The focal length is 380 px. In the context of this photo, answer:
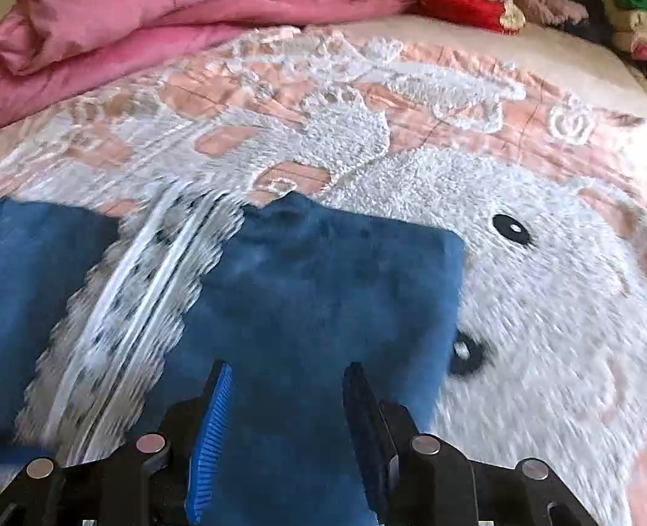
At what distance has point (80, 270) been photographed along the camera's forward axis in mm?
191

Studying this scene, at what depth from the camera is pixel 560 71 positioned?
58.0 centimetres

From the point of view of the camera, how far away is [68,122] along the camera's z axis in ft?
1.238

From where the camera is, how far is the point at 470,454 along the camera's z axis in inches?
5.28

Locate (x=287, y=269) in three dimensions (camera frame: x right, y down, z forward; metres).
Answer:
(-0.017, 0.003, 0.175)

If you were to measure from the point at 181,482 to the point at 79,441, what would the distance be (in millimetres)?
106

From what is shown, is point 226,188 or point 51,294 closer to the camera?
point 51,294

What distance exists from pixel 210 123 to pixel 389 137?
0.167 metres

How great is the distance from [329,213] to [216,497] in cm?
14.6

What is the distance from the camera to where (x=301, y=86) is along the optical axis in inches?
14.59

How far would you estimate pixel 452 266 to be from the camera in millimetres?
174

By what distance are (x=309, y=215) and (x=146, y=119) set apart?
273 mm

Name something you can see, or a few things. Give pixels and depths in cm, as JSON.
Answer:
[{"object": "folded leg", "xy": [322, 294], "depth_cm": 16.9}, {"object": "pink quilt", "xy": [169, 0], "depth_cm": 43.2}]

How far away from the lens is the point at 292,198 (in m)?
0.207

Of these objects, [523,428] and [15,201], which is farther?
[15,201]

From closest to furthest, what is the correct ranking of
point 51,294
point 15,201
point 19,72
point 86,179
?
point 51,294
point 15,201
point 86,179
point 19,72

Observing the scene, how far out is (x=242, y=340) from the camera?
159 millimetres

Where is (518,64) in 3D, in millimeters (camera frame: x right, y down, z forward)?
(373, -370, 563)
